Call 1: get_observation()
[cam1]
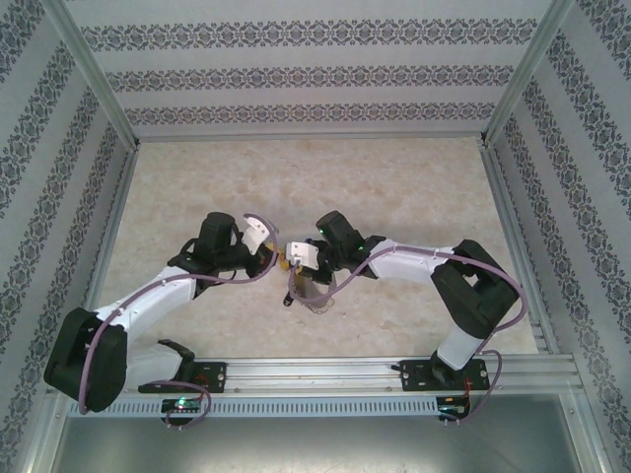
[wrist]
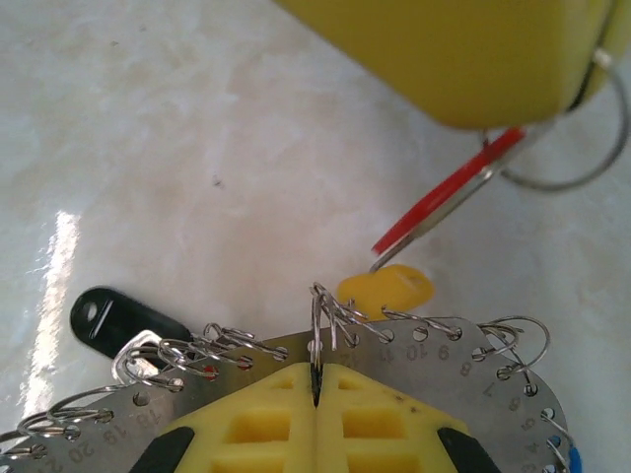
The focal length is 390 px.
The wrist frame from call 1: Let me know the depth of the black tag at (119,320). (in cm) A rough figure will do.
14
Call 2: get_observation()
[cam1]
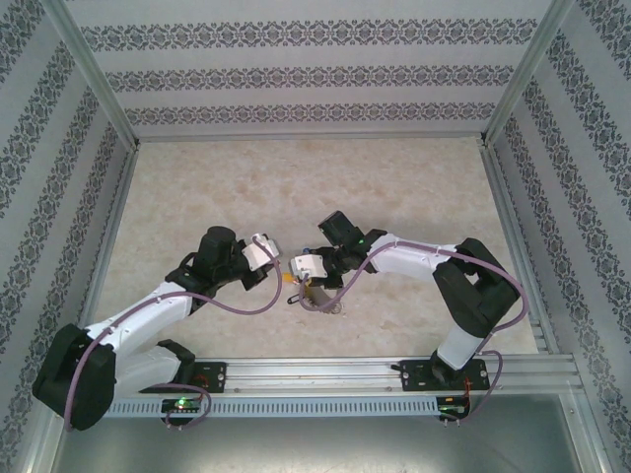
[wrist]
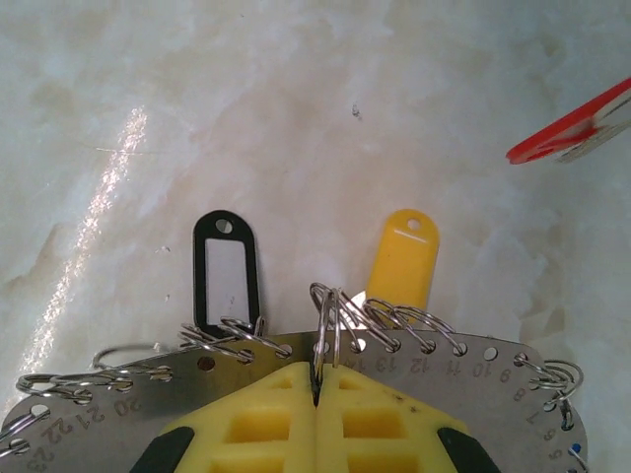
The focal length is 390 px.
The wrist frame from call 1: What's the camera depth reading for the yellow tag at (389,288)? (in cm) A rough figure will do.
16
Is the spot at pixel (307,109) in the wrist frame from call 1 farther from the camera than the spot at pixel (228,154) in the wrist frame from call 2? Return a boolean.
true
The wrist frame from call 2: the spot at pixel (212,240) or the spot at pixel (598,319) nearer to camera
spot at pixel (212,240)
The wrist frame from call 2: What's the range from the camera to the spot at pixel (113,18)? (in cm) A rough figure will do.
15
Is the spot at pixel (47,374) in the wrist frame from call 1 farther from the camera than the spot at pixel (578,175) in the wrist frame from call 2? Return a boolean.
false
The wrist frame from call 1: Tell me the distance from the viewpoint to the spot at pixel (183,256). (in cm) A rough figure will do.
16
